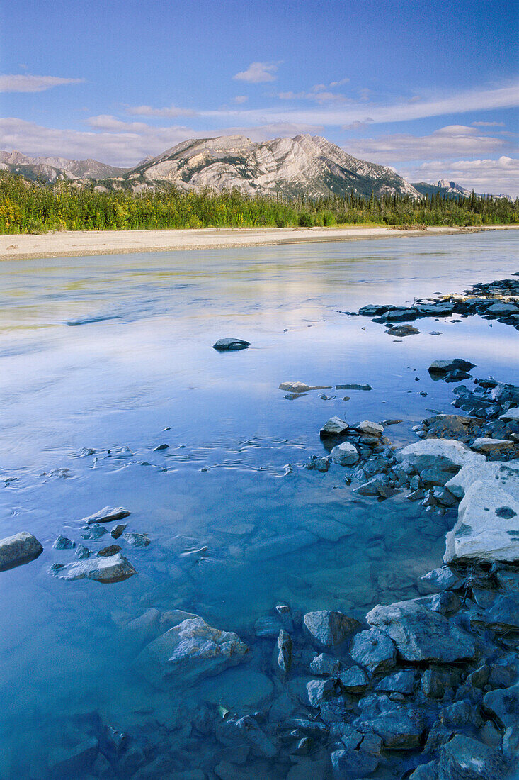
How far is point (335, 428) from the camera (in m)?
5.965
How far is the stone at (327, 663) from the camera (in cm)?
289.6
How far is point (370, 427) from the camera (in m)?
5.930
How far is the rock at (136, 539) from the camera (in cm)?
407.0
